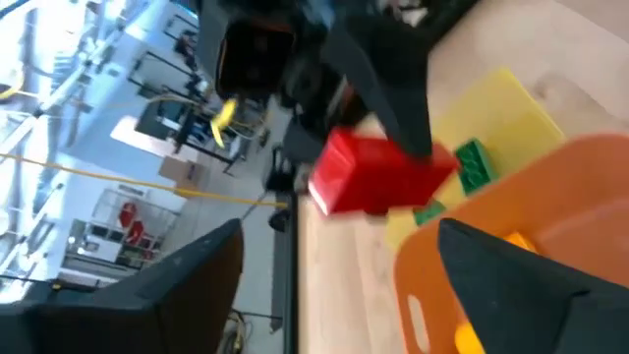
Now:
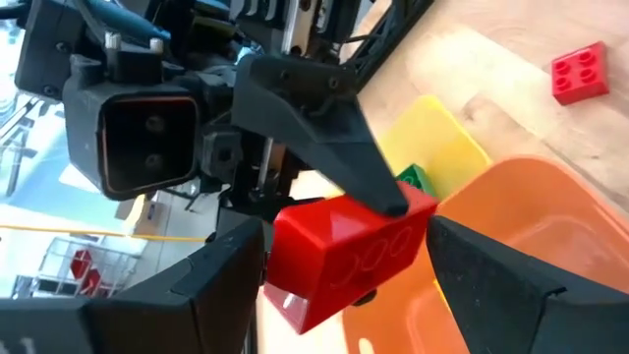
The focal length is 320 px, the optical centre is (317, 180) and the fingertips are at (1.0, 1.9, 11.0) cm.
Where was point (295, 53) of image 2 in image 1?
[387, 13]
